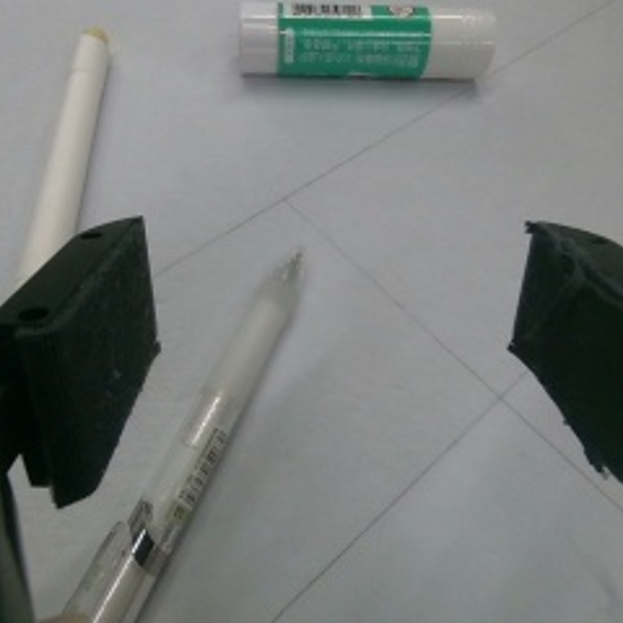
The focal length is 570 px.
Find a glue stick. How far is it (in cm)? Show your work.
Location: (367, 40)
Endpoints: (240, 37), (494, 42)
Size in the image = sqrt((494 - 240)^2 + (42 - 37)^2) = 254 px
True size ≈ 9.4 cm
Depth = focal length * true size / size in the image = 570 * 9.4 / 254 = 21.1 cm
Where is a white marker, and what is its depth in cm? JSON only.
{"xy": [63, 149], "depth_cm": 18.4}
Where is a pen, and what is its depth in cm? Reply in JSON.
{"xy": [203, 439], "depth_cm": 13.8}
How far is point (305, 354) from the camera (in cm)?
16.0
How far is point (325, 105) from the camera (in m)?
0.21
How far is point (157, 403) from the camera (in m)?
0.15
